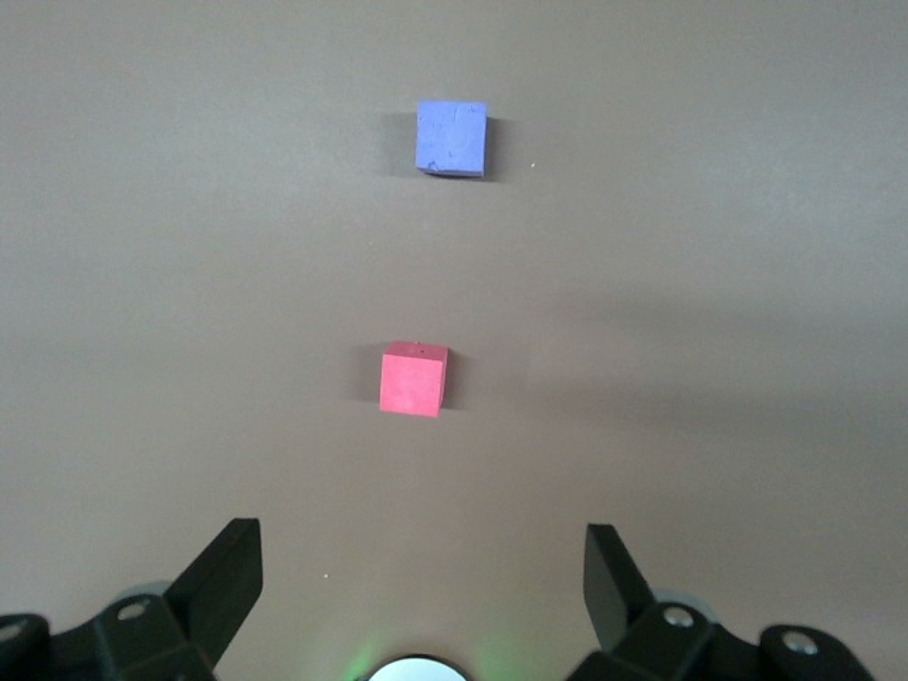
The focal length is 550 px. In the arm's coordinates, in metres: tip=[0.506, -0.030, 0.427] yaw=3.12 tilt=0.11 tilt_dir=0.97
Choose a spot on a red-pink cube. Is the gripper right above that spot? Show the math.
Red-pink cube: at (413, 378)
Where the gripper would land: (473, 331)
Error right in the image: about -0.057 m
Error up in the image: about -0.037 m
Image right, in the arm's axes = (cos(yaw), sin(yaw)) = (cos(3.12), sin(3.12)) = (-1.000, 0.022)
Image up, in the arm's axes = (-sin(yaw), cos(yaw)) = (-0.022, -1.000)
Move = error right * image right + error up * image up = -0.057 * (-1.000, 0.022) + (-0.037) * (-0.022, -1.000) = (0.058, 0.036) m
New position = tip + move = (0.506, -0.030) + (0.058, 0.036) = (0.564, 0.006) m
Distance to move = sqrt(0.058^2 + 0.036^2) = 0.068 m
Lined up (within 0.02 m)? 0.068 >= 0.02, so no
